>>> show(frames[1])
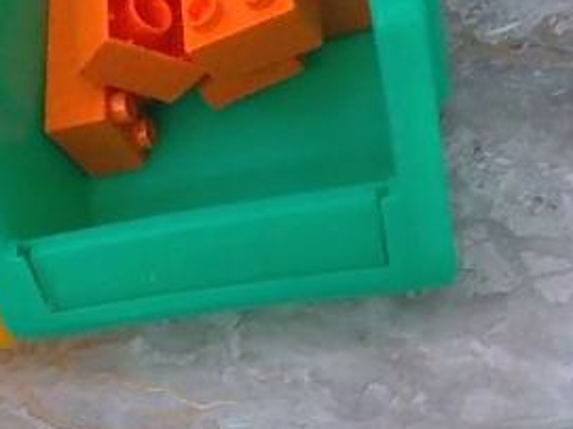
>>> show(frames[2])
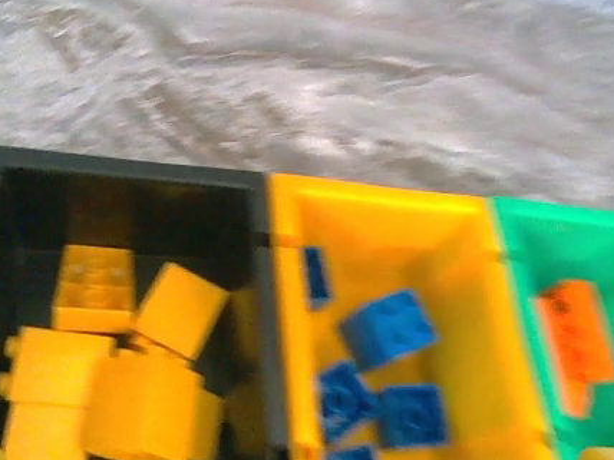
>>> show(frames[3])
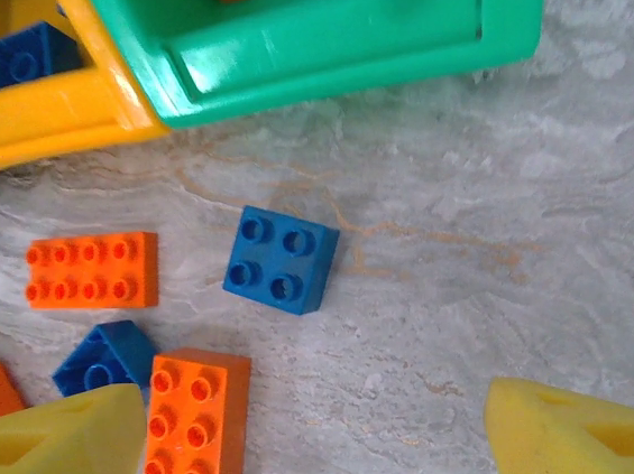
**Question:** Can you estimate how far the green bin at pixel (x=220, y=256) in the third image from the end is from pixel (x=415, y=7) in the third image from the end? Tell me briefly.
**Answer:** About 0.073 m apart.

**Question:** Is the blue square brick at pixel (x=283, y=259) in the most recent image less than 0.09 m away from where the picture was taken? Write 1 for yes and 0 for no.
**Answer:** 0

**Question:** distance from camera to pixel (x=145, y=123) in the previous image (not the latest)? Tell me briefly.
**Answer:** About 0.340 m from the camera.

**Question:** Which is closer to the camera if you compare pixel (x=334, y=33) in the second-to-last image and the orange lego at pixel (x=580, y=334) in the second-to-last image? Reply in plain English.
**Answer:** The orange lego at pixel (x=580, y=334) in the second-to-last image, I think.

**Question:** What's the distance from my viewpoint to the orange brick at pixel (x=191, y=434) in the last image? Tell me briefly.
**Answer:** About 0.153 m from the camera.

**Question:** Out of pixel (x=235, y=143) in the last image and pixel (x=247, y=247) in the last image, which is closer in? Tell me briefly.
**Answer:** Closer: pixel (x=247, y=247) in the last image

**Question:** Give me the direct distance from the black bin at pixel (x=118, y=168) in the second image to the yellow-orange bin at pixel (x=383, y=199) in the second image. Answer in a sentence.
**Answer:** It's about 0.124 m.

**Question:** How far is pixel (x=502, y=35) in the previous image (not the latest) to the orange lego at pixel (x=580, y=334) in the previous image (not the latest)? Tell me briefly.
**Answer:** 0.287 m or so.

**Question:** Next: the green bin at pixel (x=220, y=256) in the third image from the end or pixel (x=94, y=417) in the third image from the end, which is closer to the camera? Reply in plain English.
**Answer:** Going with the green bin at pixel (x=220, y=256) in the third image from the end.

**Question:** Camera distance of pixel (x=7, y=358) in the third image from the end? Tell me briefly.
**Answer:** Close to 0.255 m.

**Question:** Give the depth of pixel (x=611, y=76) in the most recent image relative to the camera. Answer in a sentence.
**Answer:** The camera is 0.140 m from pixel (x=611, y=76) in the most recent image.

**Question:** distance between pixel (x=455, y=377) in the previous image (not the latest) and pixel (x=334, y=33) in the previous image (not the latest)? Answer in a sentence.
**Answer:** The distance is about 0.271 m.

